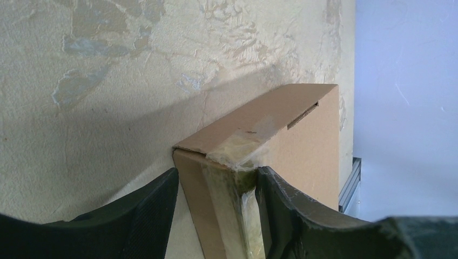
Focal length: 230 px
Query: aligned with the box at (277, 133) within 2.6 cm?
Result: No
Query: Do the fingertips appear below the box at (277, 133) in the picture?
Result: Yes.
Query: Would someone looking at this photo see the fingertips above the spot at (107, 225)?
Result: Yes.
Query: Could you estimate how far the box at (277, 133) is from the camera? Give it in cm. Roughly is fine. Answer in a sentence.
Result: The box at (277, 133) sits about 16 cm away.
